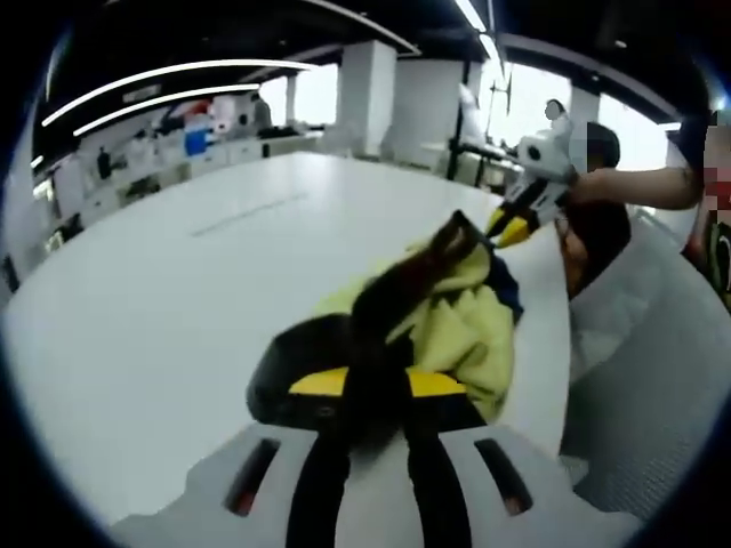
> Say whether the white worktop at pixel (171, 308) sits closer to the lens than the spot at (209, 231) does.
yep
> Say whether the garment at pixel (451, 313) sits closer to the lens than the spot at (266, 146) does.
yep
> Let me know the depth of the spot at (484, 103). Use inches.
about 131.6 inches
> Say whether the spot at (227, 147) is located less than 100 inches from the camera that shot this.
yep
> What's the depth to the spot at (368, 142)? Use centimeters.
about 388.4 centimeters
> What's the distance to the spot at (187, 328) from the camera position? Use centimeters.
about 19.0 centimeters
